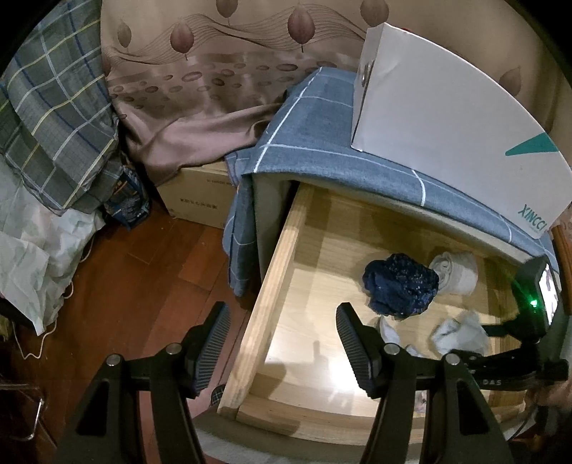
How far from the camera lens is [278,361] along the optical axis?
20.7 centimetres

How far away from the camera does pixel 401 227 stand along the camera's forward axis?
30.5 cm

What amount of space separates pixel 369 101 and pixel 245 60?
15.21 inches

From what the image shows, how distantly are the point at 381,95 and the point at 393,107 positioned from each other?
1.3 centimetres

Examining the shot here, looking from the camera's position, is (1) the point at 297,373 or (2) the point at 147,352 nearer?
(1) the point at 297,373

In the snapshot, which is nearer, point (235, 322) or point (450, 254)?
point (450, 254)

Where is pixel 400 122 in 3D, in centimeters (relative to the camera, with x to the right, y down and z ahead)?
(9.0, -9.4, 13.2)

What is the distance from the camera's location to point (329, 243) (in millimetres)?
284

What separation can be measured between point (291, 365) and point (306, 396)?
38 mm

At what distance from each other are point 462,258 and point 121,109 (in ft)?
2.839

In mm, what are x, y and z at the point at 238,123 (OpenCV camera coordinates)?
(-109, -301, 476)

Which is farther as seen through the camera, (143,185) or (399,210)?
(143,185)

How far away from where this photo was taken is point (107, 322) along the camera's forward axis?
1.580 ft

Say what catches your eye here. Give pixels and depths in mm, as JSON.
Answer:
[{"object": "pale garment", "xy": [461, 336], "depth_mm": 181}, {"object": "blue underwear", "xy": [400, 286], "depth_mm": 225}, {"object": "white roll", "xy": [458, 273], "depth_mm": 214}, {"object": "white box", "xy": [447, 118], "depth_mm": 109}, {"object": "blue grid-lined cloth", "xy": [322, 143], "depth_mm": 166}, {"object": "drawer", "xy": [322, 236], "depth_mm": 289}]

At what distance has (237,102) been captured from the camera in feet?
1.499

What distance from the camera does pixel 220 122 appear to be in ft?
1.546

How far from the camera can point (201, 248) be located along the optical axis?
2.067 feet

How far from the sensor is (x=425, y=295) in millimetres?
216
